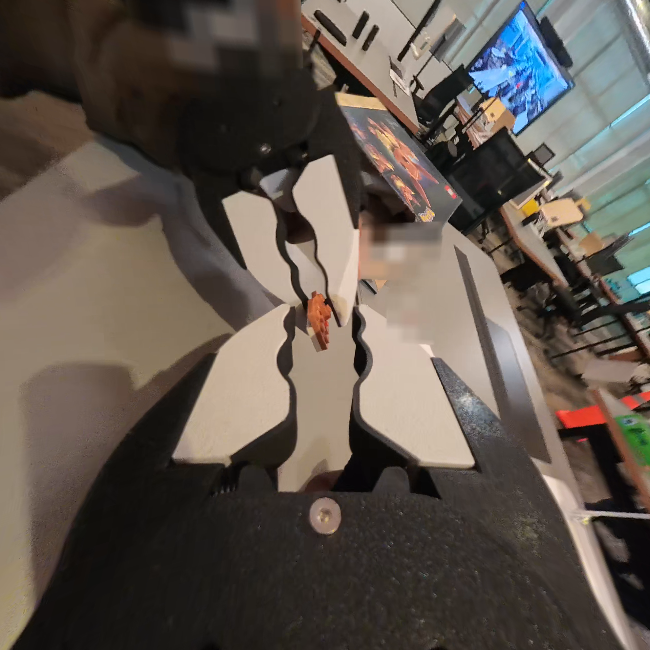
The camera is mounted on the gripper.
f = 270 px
Question: How much farther from the camera is the bright wall screen located at 520,66 than point 26,57, in cm? Digits only.
Answer: 414.1

Question: What's the camera's distance to point 647,61, in cm? Digits only.
Answer: 432.0

Question: I'd like the distance from the camera to the dark printed Lego box located at 397,158. Measure in cm. Digits only.
Answer: 43.3

Question: I need to know: is the studded orange plate located at 318,316 over 20 centimetres from the camera? Reply YES or NO.
Answer: NO

